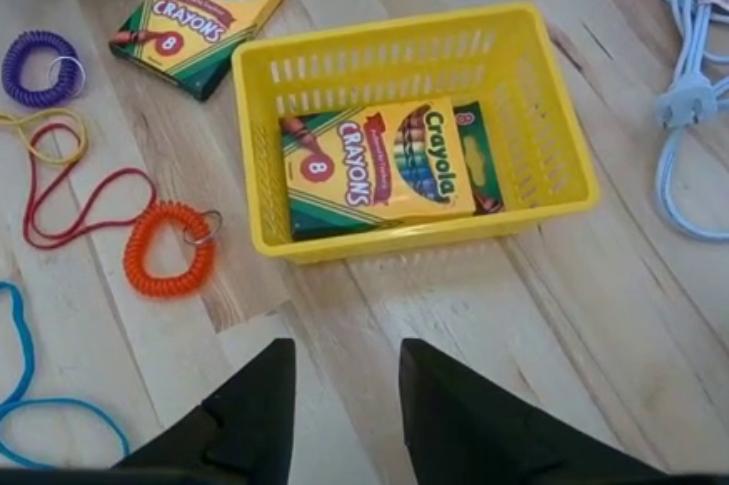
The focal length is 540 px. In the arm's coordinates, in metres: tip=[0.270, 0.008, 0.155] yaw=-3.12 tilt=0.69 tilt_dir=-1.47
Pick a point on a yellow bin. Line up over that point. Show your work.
Yellow bin: pixel (471, 54)
Where the gripper would land: (341, 416)
Offset right in the image ≈ 0.072 m
Offset up in the image ≈ 0.183 m
Image right, in the arm's axes = (cos(yaw), sin(yaw)) = (cos(-3.12), sin(-3.12)) = (-1.000, -0.022)
Image up, in the arm's axes = (-sin(yaw), cos(yaw)) = (0.022, -1.000)
Move = offset right × image right + offset up × image up = 0.072 × (-1.000, -0.022) + 0.183 × (0.022, -1.000) = (-0.068, -0.185) m
New position = tip + move = (0.270, 0.008) + (-0.068, -0.185) = (0.202, -0.177) m
Length of the move = √((-0.068)² + (-0.185)²) = 0.197 m
Lined up to begin with (within 0.02 m)? 0.197 ≥ 0.02, so no
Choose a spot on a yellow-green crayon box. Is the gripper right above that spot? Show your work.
Yellow-green crayon box: pixel (374, 162)
Where the gripper would land: (341, 416)
Offset right in the image ≈ 0.021 m
Offset up in the image ≈ 0.132 m
Image right, in the arm's axes = (cos(yaw), sin(yaw)) = (cos(-3.12), sin(-3.12)) = (-1.000, -0.022)
Image up, in the arm's axes = (-sin(yaw), cos(yaw)) = (0.022, -1.000)
Move = offset right × image right + offset up × image up = 0.021 × (-1.000, -0.022) + 0.132 × (0.022, -1.000) = (-0.018, -0.132) m
New position = tip + move = (0.270, 0.008) + (-0.018, -0.132) = (0.252, -0.124) m
Length of the move = √((-0.018)² + (-0.132)²) = 0.133 m
Lined up (within 0.02 m)? 0.133 ≥ 0.02, so no
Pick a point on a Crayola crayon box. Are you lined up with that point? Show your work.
Crayola crayon box: pixel (207, 7)
Where the gripper would land: (341, 416)
Offset right in the image ≈ -0.077 m
Offset up in the image ≈ 0.243 m
Image right, in the arm's axes = (cos(yaw), sin(yaw)) = (cos(-3.12), sin(-3.12)) = (-1.000, -0.022)
Image up, in the arm's axes = (-sin(yaw), cos(yaw)) = (0.022, -1.000)
Move = offset right × image right + offset up × image up = -0.077 × (-1.000, -0.022) + 0.243 × (0.022, -1.000) = (0.082, -0.241) m
New position = tip + move = (0.270, 0.008) + (0.082, -0.241) = (0.352, -0.233) m
Length of the move = √(0.082² + (-0.241)²) = 0.255 m
Lined up (within 0.02 m)? 0.255 ≥ 0.02, so no
